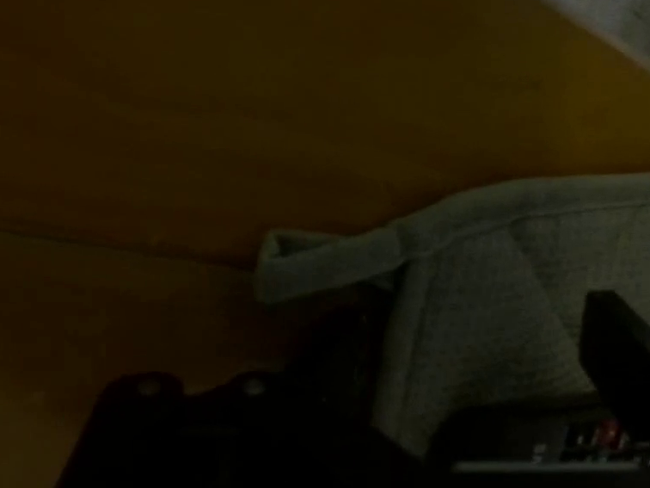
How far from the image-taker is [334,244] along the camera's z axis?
142mm

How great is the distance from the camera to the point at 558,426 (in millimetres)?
165

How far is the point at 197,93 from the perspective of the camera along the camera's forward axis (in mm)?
121

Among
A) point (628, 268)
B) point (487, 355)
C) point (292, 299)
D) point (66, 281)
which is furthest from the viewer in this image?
point (628, 268)

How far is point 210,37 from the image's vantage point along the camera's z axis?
119 millimetres

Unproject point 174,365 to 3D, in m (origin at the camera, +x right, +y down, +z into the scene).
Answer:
(-0.032, 0.026, 0.139)

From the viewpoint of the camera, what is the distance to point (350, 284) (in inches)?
6.06

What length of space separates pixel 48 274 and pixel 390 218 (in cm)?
7.8

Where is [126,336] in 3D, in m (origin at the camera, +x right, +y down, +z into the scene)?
(-0.040, 0.019, 0.131)

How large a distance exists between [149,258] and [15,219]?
0.99 inches

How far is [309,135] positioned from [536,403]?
99 millimetres

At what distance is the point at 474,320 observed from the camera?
0.162 meters

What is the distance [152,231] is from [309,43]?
0.049 m

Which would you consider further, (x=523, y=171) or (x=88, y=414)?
(x=523, y=171)

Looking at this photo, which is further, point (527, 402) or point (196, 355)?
point (527, 402)

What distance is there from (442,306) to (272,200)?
5.1cm

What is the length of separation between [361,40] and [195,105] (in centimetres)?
3.9

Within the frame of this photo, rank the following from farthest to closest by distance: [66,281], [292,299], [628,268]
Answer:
[628,268], [292,299], [66,281]

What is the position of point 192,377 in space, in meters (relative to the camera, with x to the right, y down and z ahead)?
(-0.029, 0.030, 0.142)

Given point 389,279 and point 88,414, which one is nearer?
point 88,414

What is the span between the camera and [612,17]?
1325 mm

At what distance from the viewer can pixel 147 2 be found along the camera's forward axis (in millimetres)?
111

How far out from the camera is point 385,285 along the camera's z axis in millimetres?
152
